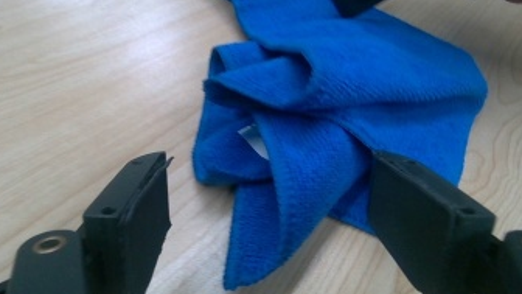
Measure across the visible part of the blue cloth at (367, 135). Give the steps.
Physical size ≈ 14.5 cm
Endpoints: (199, 127), (466, 140)
Size in the image = √((466 − 199)² + (140 − 127)²) = 267 px
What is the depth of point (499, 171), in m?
0.18
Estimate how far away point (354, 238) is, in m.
0.15
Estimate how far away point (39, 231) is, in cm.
14.4
